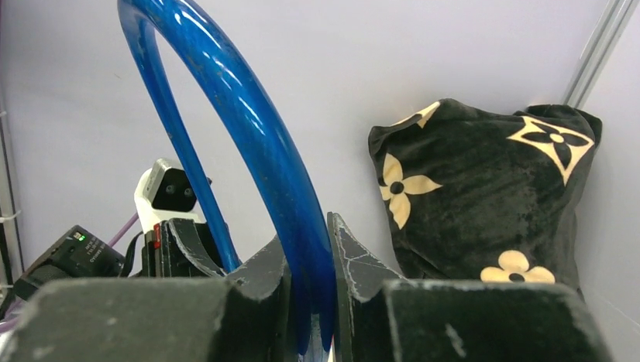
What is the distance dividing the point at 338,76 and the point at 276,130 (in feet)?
1.777

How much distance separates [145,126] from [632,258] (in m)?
0.857

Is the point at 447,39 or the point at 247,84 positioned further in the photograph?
the point at 447,39

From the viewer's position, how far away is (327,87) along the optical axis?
59.5cm

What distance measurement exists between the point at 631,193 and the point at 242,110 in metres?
0.753

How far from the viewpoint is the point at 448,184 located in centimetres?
59.1

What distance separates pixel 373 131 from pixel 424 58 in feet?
0.546

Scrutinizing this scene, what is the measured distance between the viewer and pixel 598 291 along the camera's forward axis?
61.4 centimetres

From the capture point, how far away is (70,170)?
56.6 cm

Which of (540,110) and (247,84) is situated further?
(540,110)

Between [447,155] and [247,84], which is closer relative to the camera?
[247,84]

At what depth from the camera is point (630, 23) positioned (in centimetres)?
61.0

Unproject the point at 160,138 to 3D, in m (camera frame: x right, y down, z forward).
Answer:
(-0.274, -0.072, 0.571)

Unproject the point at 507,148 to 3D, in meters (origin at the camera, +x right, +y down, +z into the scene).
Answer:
(0.317, -0.056, 0.563)

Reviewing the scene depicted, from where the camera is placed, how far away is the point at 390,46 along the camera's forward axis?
585mm

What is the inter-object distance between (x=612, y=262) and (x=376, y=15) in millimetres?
606

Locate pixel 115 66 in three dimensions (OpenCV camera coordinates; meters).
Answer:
(-0.315, -0.177, 0.510)

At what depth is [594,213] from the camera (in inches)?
24.79

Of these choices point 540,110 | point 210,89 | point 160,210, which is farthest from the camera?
point 540,110

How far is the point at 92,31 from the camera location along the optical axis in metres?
0.486

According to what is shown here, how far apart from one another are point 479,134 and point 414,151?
4.43 inches

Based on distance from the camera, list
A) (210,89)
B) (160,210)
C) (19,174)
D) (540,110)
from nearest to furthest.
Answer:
(210,89) < (160,210) < (19,174) < (540,110)

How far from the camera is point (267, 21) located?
21.02 inches
